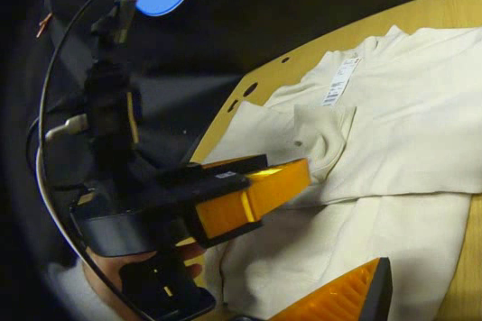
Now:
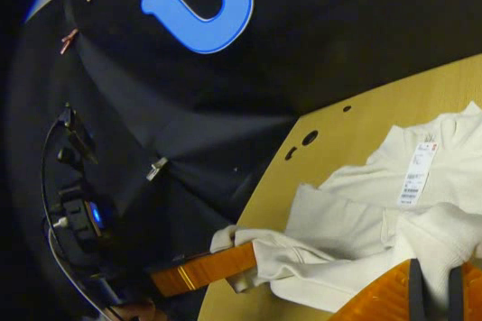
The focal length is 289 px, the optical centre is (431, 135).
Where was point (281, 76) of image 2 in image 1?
[225, 32]
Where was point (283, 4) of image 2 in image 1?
out of view
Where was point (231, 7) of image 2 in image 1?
out of view
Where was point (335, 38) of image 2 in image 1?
out of view
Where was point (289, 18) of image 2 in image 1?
out of view
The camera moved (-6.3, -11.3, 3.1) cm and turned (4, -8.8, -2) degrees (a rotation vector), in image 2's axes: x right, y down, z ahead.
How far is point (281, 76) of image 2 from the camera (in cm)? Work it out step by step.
Match in image 1: (225, 32)
Lens distortion: too large to triangulate
Estimated depth: about 64.3 cm
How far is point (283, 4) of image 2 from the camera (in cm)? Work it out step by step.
Match in image 1: out of view, so can't triangulate
Estimated depth: about 46.5 cm
